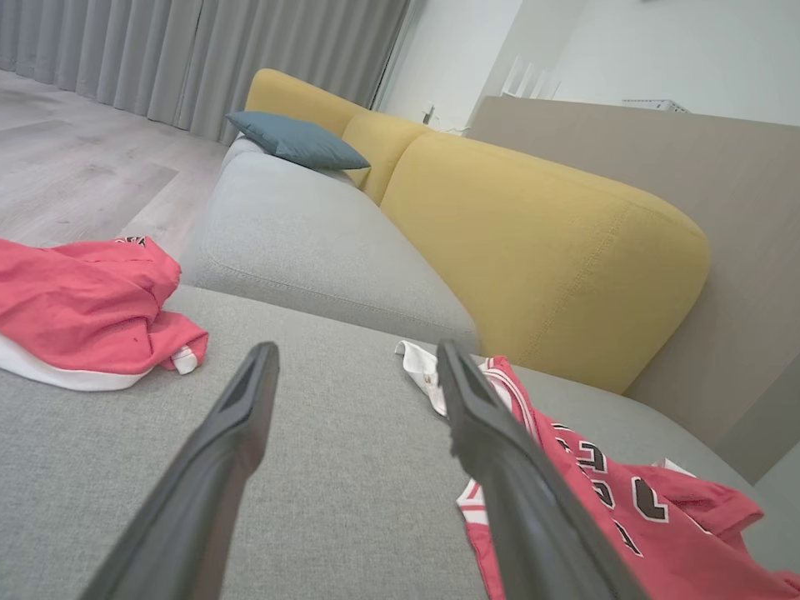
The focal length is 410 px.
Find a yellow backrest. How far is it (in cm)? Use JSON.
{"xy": [567, 257], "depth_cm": 70.2}
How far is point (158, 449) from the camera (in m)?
0.243
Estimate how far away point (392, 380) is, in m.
0.404
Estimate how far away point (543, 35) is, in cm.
167.1
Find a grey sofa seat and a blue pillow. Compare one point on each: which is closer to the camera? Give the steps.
Grey sofa seat: at (297, 247), depth ≈ 71.4 cm
Blue pillow: at (290, 138), depth ≈ 158.9 cm
Compare the depths: 71.4 < 158.9
Closer to the camera: grey sofa seat
